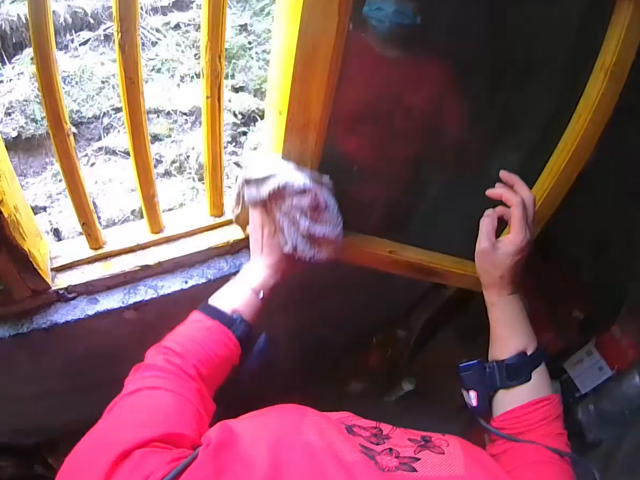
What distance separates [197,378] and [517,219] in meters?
0.373

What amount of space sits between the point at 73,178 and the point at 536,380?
612 mm

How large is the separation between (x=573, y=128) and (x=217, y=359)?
0.527m

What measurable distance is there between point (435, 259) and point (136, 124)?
479mm

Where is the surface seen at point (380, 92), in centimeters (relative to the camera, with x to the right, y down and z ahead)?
(13.1, -30.4, 63.1)

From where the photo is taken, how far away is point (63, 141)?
298 millimetres

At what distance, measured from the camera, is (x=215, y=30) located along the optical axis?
0.317 metres

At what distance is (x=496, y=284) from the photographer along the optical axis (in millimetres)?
326

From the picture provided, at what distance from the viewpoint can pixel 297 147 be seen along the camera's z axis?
401 mm

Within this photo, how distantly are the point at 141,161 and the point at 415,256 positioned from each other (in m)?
0.433

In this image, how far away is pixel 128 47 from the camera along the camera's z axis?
0.897ft

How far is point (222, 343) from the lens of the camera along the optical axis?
0.346 m

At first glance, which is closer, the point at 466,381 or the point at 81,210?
the point at 466,381

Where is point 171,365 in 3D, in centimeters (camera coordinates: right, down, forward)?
(-14.9, 13.3, 29.9)

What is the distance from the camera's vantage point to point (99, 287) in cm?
43.0

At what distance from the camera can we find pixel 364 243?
0.526m

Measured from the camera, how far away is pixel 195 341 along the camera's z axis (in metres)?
0.326

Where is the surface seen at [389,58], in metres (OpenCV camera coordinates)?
(0.155, -0.380, 0.615)

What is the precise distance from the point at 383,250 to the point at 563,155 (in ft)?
1.026
